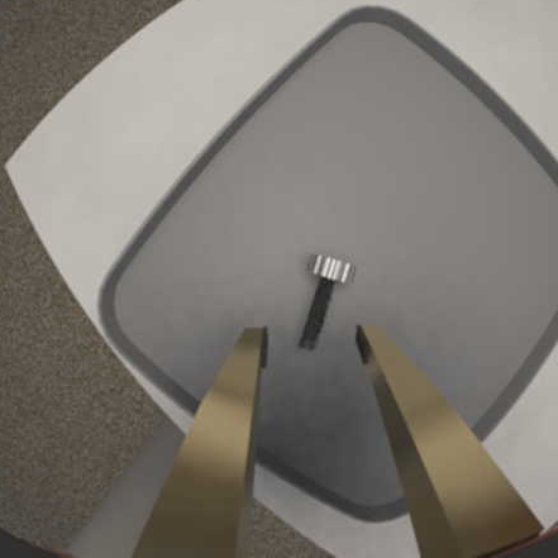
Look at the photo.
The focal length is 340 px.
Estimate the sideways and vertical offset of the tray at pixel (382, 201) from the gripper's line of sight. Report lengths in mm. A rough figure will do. Right 43 millimeters, up 45 millimeters.
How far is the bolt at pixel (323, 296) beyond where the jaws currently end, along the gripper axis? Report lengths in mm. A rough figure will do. Approx. 30 millimeters.
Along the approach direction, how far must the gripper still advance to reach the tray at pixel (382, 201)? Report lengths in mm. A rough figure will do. Approx. 60 millimeters.
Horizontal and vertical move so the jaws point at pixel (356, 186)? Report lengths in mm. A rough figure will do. Right 28 millimeters, up 53 millimeters.
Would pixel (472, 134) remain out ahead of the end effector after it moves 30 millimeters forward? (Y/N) Y.
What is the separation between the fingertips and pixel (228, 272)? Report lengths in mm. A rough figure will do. Approx. 65 millimeters.
